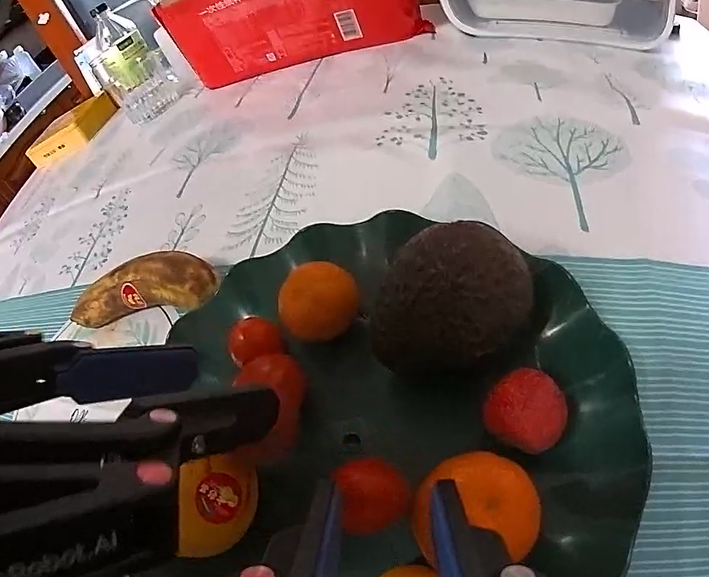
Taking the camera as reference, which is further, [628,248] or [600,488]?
[628,248]

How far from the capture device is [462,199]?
0.884 ft

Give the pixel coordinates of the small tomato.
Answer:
(372, 495)

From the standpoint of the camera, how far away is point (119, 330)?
0.971 feet

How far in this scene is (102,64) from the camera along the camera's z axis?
0.62m

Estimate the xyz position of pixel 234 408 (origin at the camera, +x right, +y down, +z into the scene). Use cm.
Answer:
(-3.6, 3.5, 12.5)

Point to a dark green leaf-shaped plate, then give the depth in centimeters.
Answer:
(613, 342), 15.7 centimeters

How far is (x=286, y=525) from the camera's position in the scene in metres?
0.17

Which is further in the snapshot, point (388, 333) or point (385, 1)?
point (385, 1)

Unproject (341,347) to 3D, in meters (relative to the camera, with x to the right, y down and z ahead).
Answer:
(-0.006, 0.029, 0.216)

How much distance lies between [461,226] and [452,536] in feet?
0.39

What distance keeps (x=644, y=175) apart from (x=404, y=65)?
0.873ft

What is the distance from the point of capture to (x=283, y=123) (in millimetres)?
400

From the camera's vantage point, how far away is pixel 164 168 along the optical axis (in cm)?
42.9

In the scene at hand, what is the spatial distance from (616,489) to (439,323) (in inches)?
3.58

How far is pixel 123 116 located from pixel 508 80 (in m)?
0.60

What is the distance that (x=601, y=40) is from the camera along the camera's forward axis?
1.211ft

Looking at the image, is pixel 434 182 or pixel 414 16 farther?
pixel 414 16

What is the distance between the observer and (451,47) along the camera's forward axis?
0.42 metres
